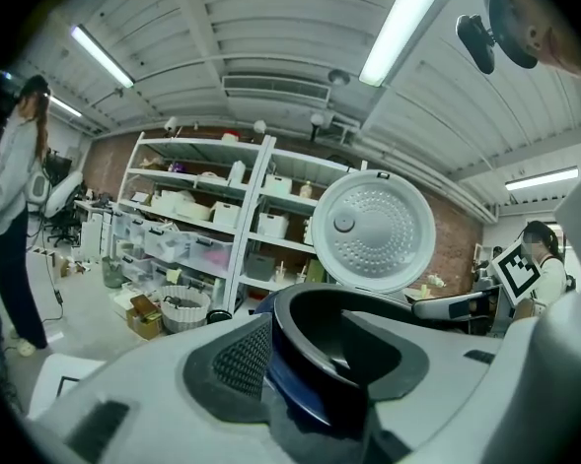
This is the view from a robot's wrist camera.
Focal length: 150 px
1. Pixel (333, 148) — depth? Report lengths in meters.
The camera is 2.00 meters from pixel (333, 148).
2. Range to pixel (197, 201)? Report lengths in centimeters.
Around 193 centimeters.
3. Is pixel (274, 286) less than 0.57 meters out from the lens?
No
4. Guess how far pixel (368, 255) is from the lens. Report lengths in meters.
0.28 meters, roughly.
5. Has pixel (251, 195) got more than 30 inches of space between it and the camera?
Yes
